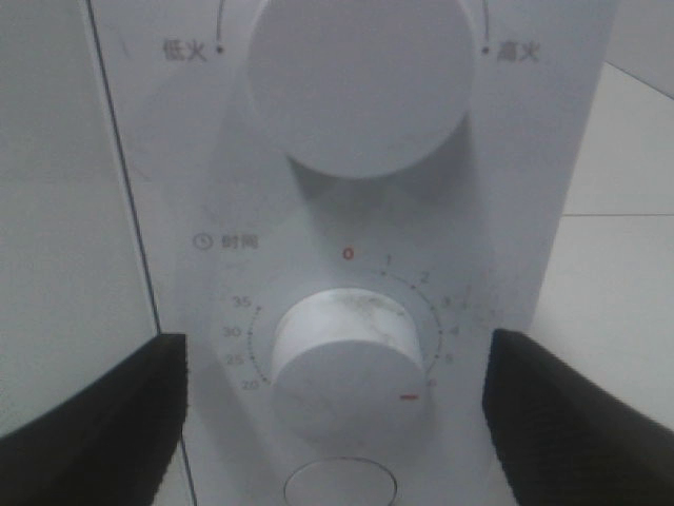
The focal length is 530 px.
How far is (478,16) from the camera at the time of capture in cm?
9.6

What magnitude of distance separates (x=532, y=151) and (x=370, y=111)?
43 mm

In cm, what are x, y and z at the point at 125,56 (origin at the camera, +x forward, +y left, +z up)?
(9.6, 3.8, 3.2)

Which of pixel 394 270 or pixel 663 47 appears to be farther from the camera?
pixel 663 47

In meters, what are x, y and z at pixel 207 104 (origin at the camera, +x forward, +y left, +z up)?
(0.100, 0.025, 0.024)

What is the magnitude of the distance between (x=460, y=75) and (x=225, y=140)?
0.151 feet

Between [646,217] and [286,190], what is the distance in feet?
1.251

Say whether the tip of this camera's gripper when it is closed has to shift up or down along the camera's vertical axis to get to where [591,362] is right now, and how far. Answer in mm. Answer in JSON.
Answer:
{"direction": "down", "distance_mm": 34}

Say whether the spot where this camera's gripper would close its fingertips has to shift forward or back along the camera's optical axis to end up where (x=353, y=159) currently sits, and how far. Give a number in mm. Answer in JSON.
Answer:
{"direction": "back", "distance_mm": 30}

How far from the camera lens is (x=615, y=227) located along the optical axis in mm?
388

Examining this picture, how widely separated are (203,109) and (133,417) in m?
0.057

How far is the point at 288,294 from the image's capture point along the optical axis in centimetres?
12.0

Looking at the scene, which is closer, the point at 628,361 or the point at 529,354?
the point at 529,354

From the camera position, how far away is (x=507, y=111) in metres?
0.106

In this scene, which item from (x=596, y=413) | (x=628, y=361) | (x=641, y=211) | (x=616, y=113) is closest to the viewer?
(x=596, y=413)

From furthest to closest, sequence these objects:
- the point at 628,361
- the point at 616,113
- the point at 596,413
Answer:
the point at 616,113 → the point at 628,361 → the point at 596,413

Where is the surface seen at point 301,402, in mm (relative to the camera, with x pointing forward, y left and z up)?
(112, 7, -36)

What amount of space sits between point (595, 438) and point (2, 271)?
0.455 ft

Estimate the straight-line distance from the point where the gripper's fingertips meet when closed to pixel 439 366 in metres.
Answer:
0.031

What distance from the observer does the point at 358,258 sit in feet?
0.384

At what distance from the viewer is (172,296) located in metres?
0.121

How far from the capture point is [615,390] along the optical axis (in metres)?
0.249

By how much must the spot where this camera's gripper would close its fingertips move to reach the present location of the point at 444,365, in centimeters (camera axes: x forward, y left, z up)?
(1.7, -2.8, -0.3)

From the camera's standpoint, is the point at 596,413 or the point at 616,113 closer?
the point at 596,413

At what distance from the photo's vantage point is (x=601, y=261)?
347 millimetres

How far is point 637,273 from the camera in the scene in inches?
13.27

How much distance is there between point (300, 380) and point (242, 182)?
4.3 cm
